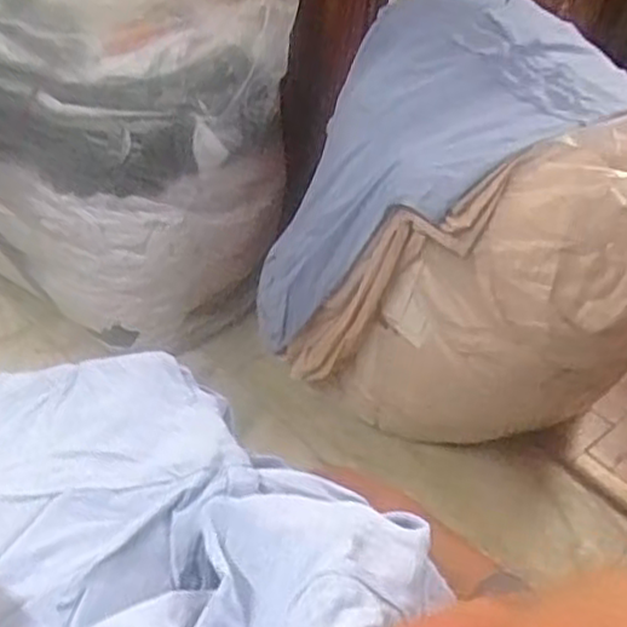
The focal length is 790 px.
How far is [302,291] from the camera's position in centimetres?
110.3

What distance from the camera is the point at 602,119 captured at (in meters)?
0.971

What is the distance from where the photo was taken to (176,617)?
29.2 cm

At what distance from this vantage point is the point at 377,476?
3.936 feet

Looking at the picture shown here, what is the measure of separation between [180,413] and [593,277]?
0.655 meters

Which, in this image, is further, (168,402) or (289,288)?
(289,288)

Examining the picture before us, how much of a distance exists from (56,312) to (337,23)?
64.6cm

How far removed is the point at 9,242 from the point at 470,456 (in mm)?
811

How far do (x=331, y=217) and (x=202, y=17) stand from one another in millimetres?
326

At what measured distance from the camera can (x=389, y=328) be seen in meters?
1.115

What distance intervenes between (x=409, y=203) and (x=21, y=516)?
71.7 centimetres

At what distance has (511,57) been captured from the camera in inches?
41.86

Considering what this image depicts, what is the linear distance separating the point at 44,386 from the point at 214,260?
807 millimetres

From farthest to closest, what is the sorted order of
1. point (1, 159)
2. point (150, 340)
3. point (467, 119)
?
point (150, 340) → point (1, 159) → point (467, 119)

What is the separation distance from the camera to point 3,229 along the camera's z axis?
1258 millimetres

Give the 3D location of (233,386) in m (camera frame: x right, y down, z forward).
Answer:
(-0.131, 0.118, 1.272)

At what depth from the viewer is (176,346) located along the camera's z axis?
1300 millimetres

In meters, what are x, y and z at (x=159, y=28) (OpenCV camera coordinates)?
(-0.206, -0.381, 1.018)

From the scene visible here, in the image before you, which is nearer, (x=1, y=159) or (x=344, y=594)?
(x=344, y=594)

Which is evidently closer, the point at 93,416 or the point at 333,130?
the point at 93,416

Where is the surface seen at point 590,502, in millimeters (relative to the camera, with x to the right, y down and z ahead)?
(409, 280, 1220)

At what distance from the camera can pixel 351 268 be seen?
1.079 m

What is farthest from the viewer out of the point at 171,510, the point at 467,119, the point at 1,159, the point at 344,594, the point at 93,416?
the point at 1,159
